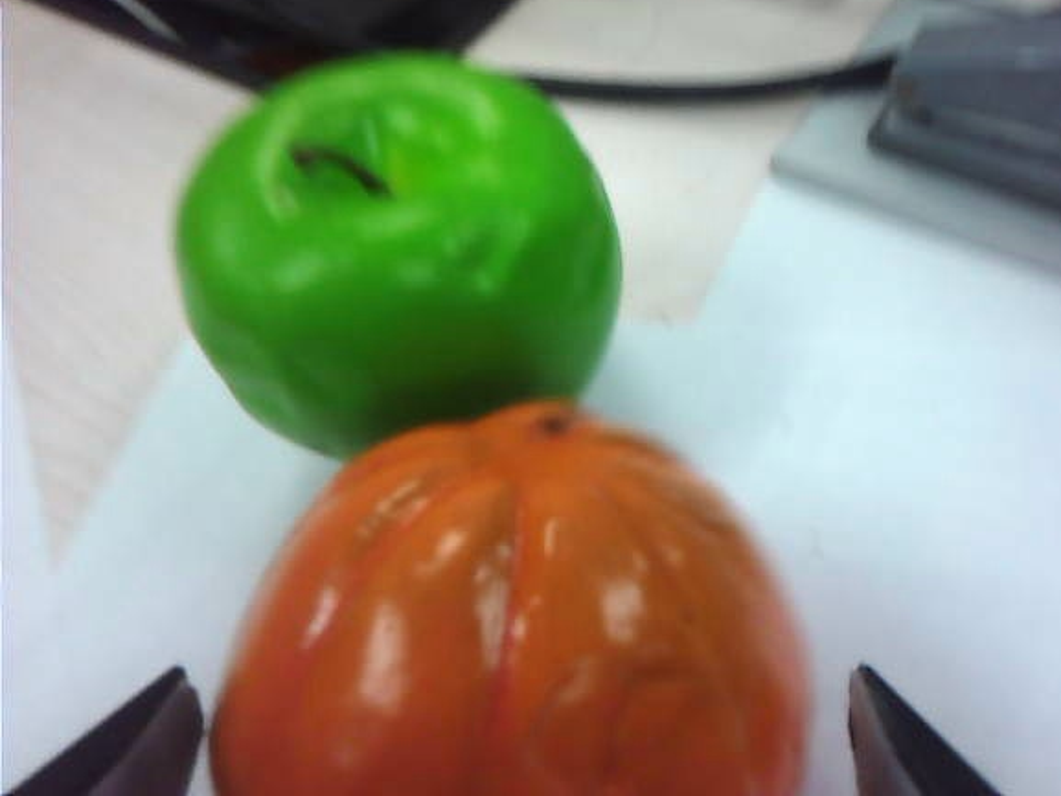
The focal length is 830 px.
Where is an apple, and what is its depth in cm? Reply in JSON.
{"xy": [398, 245], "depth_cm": 13.3}
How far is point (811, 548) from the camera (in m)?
0.167
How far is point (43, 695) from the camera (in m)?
0.168
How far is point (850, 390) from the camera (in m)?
0.187
